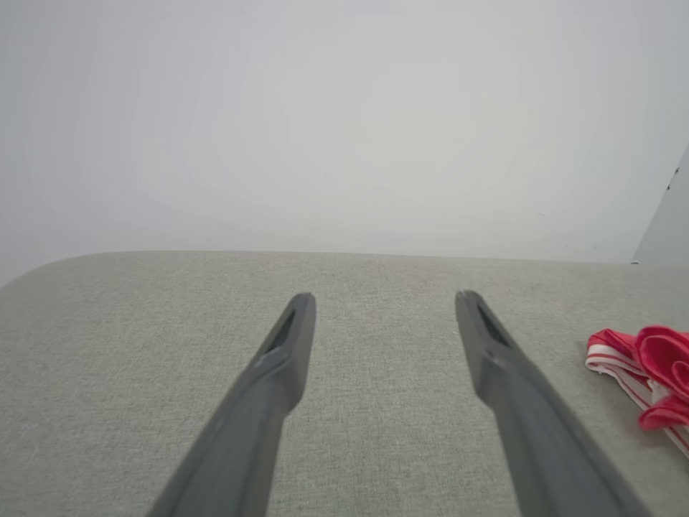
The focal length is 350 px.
- pale wall (x, y): (360, 143)
